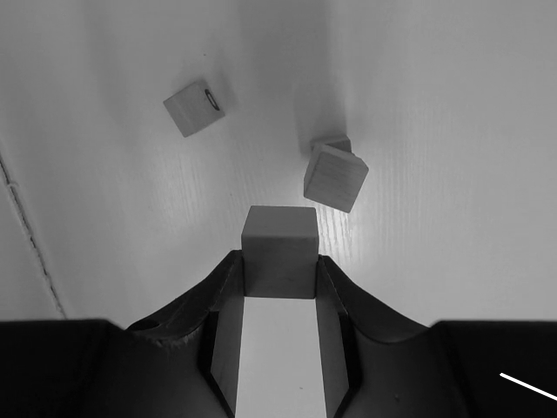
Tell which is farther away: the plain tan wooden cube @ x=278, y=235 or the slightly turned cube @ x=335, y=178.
slightly turned cube
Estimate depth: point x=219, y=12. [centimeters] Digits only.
25.1
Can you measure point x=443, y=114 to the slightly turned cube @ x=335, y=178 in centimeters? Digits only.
13.0
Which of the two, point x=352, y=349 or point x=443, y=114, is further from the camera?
point x=443, y=114
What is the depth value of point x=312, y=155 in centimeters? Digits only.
23.9
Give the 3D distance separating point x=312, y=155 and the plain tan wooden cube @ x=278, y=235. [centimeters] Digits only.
12.2
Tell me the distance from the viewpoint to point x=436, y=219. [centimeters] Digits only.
29.4
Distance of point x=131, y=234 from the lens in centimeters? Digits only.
31.6
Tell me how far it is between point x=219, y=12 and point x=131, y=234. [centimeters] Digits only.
20.3
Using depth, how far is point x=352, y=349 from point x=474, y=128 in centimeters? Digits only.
25.8
